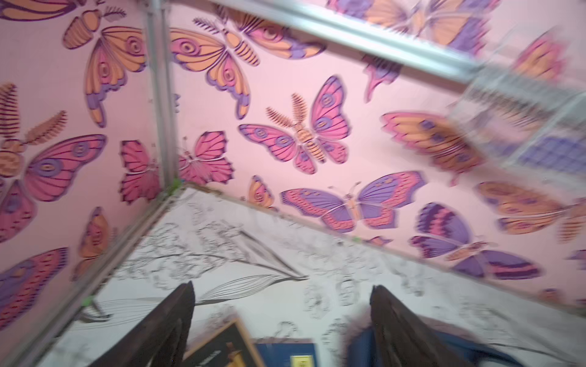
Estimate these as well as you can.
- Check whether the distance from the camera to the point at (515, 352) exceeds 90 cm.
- no
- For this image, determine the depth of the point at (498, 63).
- 30.5 cm
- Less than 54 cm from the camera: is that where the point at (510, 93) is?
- yes
